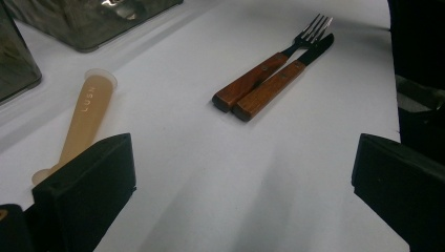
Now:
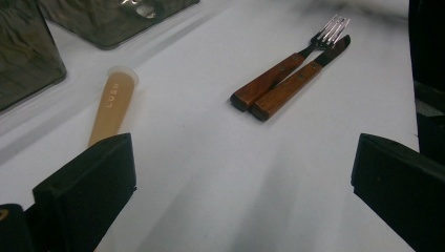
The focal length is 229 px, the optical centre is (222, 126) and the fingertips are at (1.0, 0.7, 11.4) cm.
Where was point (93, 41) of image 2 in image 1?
[71, 43]
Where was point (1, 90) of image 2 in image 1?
out of view
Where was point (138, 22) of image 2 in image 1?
[118, 24]
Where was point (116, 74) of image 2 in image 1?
[92, 77]
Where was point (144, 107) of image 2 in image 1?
[123, 110]
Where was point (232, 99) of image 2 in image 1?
[214, 100]
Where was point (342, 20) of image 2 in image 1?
[325, 19]
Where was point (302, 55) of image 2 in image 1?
[286, 54]
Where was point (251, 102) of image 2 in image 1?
[233, 102]
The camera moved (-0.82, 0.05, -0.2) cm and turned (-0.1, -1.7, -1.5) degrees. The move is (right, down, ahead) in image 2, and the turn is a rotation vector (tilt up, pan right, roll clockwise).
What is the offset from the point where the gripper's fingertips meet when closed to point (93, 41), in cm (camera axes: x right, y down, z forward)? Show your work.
Match in image 1: (71, 43)
Lens distortion: small, but the shift is too small to rely on once the turn is undone
Estimated depth ≈ 19.2 cm
Right of the camera = (x - centre x) × depth / focal length = (93 - 222) × 19.2 / 229 = -10.8 cm
Down from the camera = (y - centre y) × depth / focal length = (41 - 126) × 19.2 / 229 = -7.1 cm
Offset = (right, down, depth) - fingertips = (-10.8, -7.1, 19.2) - (1.0, 0.7, 11.4) = (-11.8, -7.8, 7.8) cm
Between the fingers? no
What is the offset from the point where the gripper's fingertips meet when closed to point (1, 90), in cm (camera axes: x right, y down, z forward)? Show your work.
Match in image 1: out of view, so can't triangulate
Estimated depth ≈ 13.4 cm
Right of the camera ≈ -13.1 cm
Down from the camera ≈ -2.1 cm
Offset = (right, down, depth) - fingertips = (-13.1, -2.1, 13.4) - (1.0, 0.7, 11.4) = (-14.1, -2.8, 2.0) cm
Between the fingers? no
